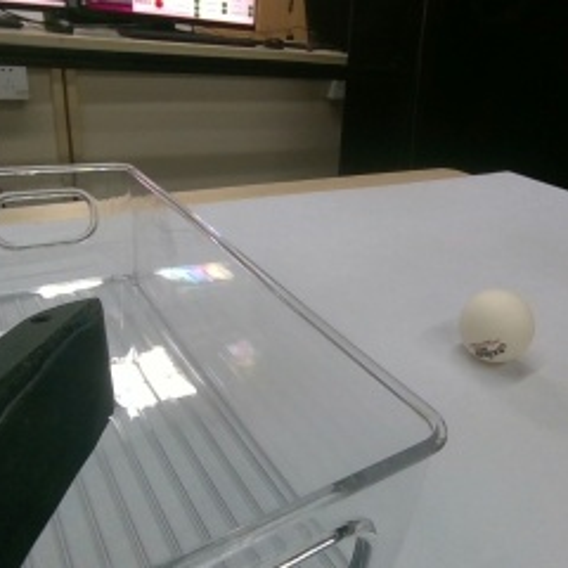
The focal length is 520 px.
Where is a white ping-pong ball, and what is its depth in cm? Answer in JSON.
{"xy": [495, 315], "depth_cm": 26.7}
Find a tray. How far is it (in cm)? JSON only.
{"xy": [252, 469], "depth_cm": 20.1}
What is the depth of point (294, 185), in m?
0.616
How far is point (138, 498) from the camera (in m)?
0.184
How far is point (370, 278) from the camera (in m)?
0.368
